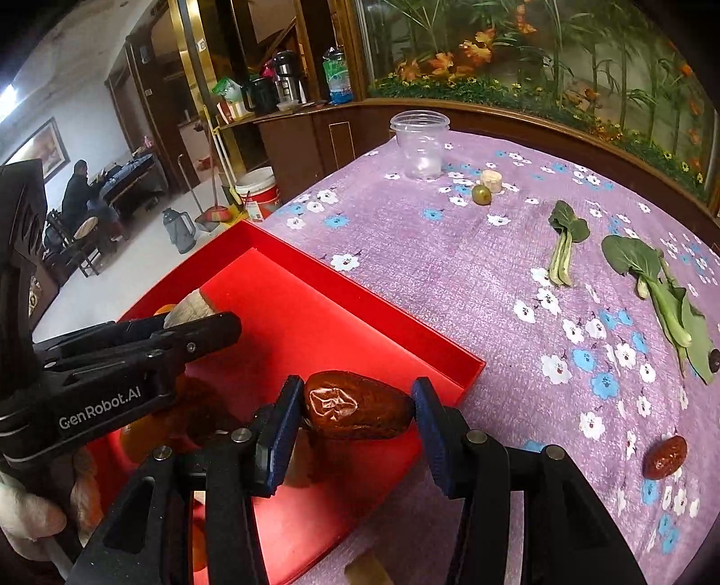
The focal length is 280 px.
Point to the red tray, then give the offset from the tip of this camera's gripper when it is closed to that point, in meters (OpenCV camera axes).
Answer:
(360, 292), offset (0.002, -0.047, 0.038)

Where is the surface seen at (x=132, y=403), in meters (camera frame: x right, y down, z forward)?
(-0.071, 0.030, 0.063)

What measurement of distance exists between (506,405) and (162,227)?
306.2 cm

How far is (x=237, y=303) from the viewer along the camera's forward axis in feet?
0.698

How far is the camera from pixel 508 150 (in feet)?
1.275

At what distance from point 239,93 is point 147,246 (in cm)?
172.1

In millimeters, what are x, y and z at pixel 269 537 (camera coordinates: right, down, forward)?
(-47, 124, 107)

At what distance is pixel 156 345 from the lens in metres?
0.090

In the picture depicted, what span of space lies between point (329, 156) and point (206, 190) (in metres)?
2.045

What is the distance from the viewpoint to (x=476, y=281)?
0.205 m

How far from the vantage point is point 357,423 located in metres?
0.101

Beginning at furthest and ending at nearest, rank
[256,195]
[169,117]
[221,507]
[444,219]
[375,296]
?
[169,117], [256,195], [444,219], [375,296], [221,507]

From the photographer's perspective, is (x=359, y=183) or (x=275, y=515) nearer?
(x=275, y=515)

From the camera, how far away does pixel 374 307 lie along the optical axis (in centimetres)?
16.8

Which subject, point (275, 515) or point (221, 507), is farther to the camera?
point (275, 515)

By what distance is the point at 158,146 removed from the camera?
227.4cm

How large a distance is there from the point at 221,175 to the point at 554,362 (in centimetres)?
224.9

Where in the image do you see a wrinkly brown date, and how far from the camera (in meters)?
(358, 411), 0.102 meters

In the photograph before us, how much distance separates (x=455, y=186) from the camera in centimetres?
30.9
